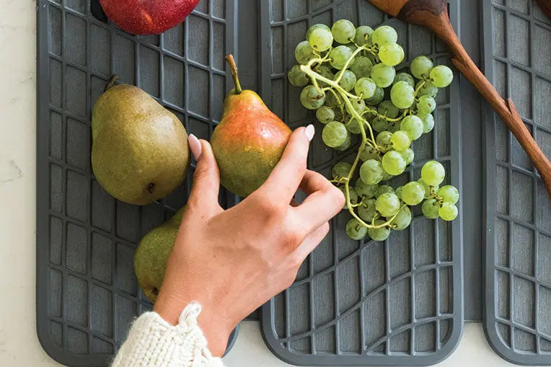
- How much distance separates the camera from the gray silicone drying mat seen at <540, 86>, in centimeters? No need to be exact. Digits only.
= 75
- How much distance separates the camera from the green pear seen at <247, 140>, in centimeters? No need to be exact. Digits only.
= 67
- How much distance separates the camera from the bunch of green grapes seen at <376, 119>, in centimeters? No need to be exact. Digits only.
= 72
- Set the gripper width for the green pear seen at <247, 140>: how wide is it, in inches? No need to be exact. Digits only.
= 2
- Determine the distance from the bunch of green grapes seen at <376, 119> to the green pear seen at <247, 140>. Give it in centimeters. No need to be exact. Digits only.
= 10
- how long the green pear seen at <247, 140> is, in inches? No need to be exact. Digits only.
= 4
